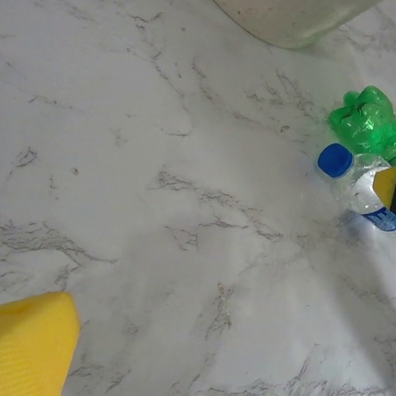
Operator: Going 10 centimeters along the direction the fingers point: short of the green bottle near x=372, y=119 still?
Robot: yes
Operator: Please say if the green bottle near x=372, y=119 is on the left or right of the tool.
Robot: right
